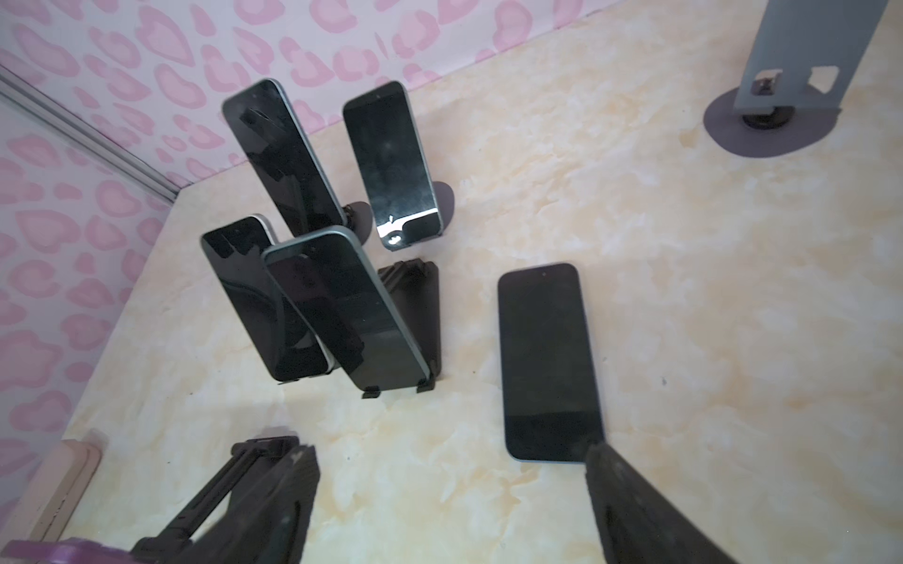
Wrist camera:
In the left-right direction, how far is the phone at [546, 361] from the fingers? Right by 8.1 centimetres
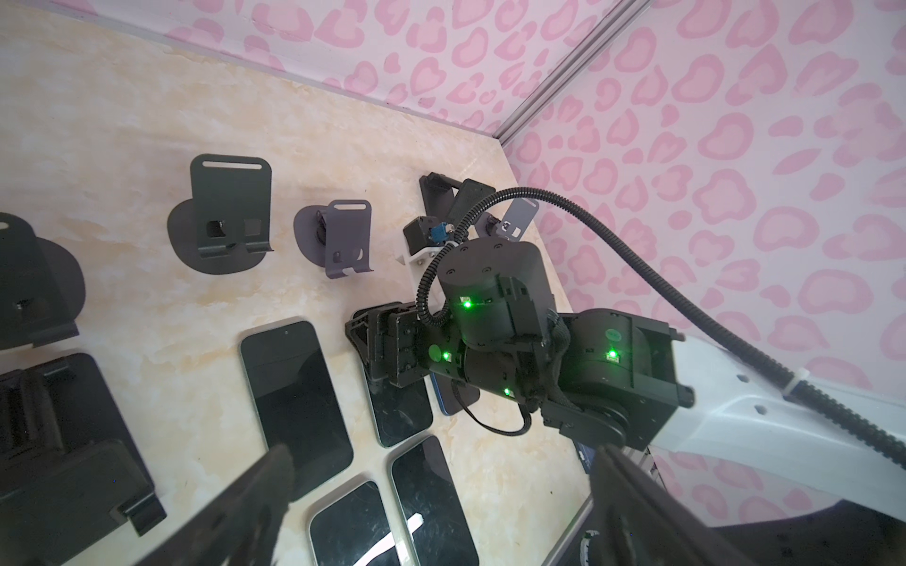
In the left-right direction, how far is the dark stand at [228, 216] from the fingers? Left by 18.1 centimetres
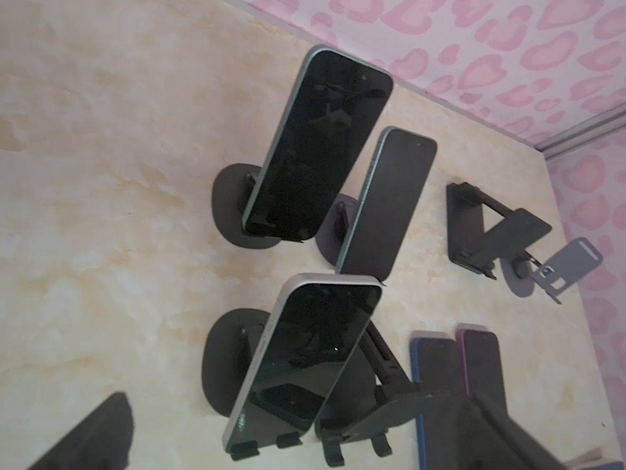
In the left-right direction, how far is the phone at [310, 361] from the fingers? Right by 1.3 centimetres
